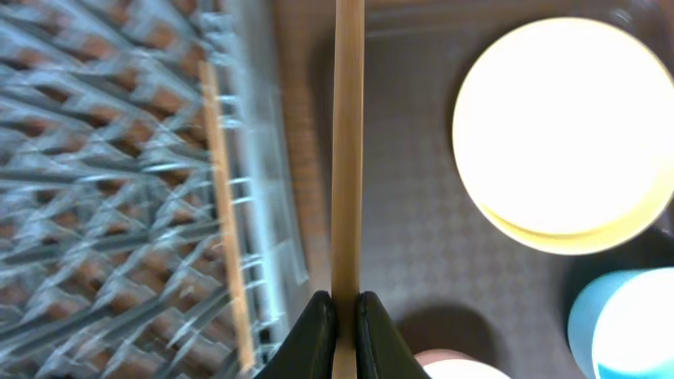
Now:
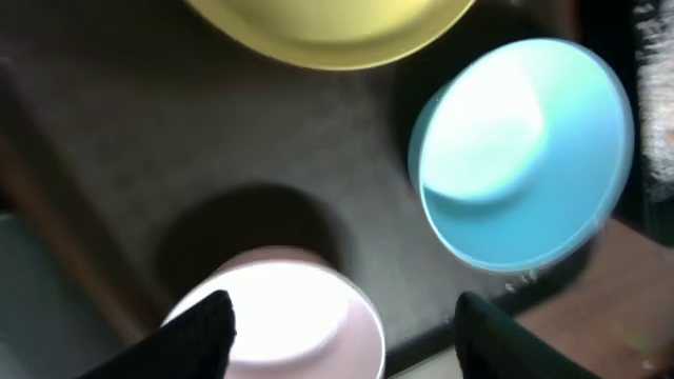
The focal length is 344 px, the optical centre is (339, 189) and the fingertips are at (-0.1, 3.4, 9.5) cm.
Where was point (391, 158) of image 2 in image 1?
[554, 315]
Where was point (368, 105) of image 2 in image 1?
[544, 274]
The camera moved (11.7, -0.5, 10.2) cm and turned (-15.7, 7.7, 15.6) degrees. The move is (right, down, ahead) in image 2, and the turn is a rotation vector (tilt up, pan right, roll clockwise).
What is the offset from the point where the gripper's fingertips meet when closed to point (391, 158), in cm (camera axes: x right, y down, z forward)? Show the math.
In image 1: (554, 315)
Lens distortion: small
With the camera's turn undone = (554, 315) rotated by (15.7, -7.7, -15.6) degrees = (499, 163)
Disparity in x = 499 - 391 = 108 px
Pixels from centre = 499 - 339 = 160 px
Depth = (focal length * move right - pixels from centre * move ahead) / disparity = (344 * 11.7 - 160 * 10.2) / 108 = (4024.8 - 1632) / 108 = 2392.8 / 108 = 22.2 cm
Right of the camera = (x - centre x) * depth / focal length = (391 - 339) * 22.2 / 344 = 3.4 cm
Down from the camera = (y - centre y) * depth / focal length = (158 - 189) * 22.2 / 344 = -2.0 cm
From the fingertips = (right, down, depth) - fingertips = (3.4, -2.0, 22.2) - (-0.1, 3.4, 9.5) = (3.5, -5.4, 12.7) cm
Between the fingers? no
